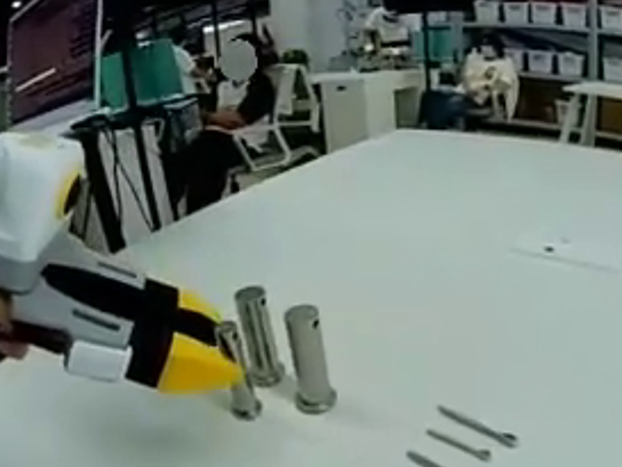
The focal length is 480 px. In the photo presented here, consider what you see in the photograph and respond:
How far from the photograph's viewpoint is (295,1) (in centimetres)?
581.9

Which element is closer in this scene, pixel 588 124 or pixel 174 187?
pixel 174 187

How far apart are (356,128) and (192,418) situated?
11.086 feet

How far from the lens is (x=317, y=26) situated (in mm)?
5998

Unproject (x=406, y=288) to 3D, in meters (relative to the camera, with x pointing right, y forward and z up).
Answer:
(0.082, 0.407, -0.046)

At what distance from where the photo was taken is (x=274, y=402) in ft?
0.952

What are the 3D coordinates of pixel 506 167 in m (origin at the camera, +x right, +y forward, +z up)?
(0.323, 0.761, 0.120)

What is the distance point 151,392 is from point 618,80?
5.121 meters

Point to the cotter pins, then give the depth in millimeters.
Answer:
(459,445), 233 millimeters

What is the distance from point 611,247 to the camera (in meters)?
0.443

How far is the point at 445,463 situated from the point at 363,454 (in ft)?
0.148

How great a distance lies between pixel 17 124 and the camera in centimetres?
75.2

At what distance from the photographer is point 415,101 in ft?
12.877

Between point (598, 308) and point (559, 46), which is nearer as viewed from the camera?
point (598, 308)

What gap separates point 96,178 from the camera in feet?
2.674

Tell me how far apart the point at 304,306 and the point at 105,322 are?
4.33 inches

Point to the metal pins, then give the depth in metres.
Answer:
(313, 354), 0.267 metres

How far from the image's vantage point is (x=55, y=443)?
272mm
